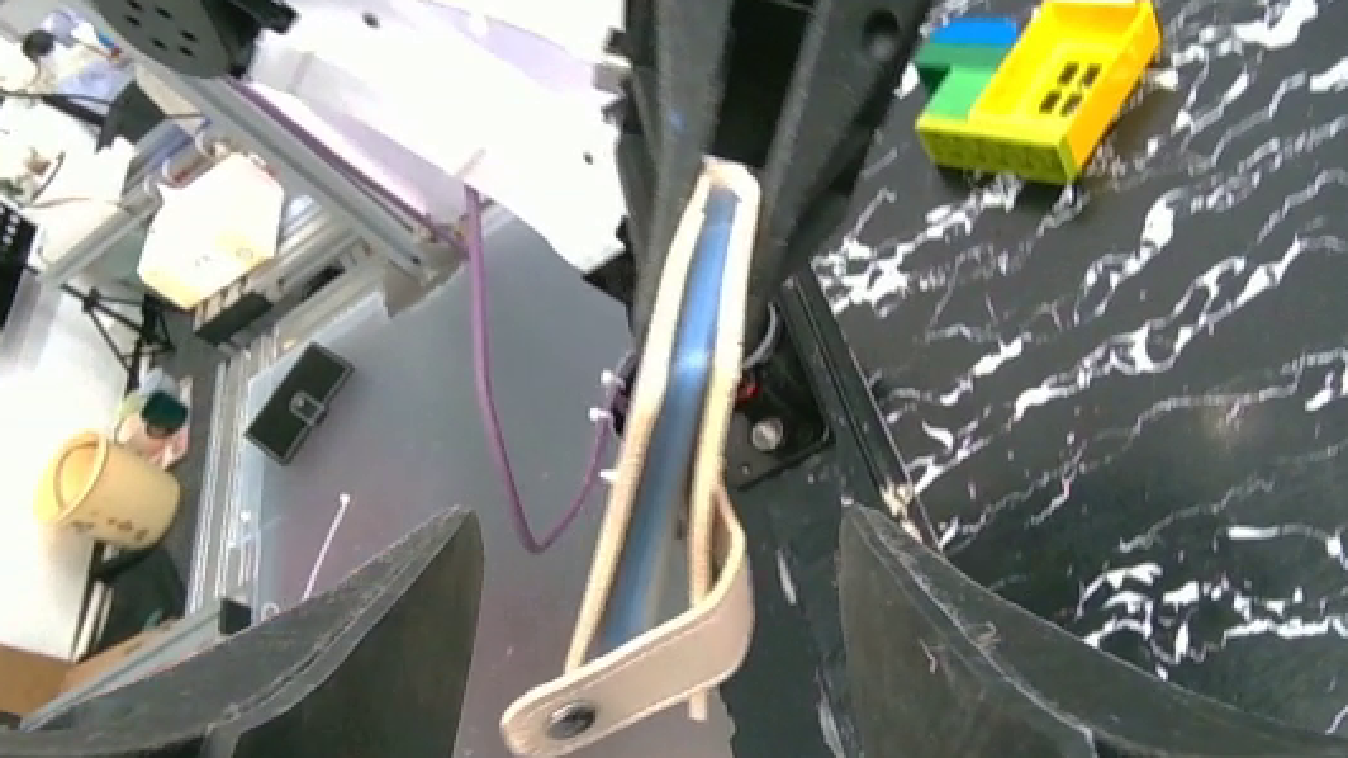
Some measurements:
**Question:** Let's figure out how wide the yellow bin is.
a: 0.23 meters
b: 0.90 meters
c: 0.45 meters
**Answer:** a: 0.23 meters

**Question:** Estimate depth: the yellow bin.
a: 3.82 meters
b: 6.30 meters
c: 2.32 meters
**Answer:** c: 2.32 meters

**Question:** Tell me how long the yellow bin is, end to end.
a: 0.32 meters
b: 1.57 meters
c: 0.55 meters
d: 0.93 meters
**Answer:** a: 0.32 meters

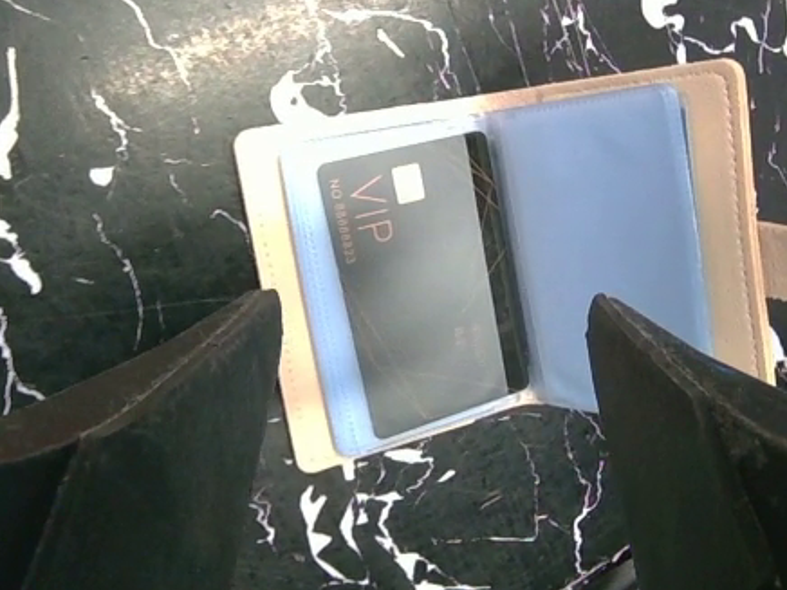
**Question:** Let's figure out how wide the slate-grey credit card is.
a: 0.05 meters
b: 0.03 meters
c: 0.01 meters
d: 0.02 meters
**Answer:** a: 0.05 meters

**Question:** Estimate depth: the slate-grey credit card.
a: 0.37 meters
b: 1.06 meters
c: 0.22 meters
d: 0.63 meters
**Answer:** c: 0.22 meters

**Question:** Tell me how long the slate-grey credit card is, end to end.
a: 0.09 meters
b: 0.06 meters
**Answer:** a: 0.09 meters

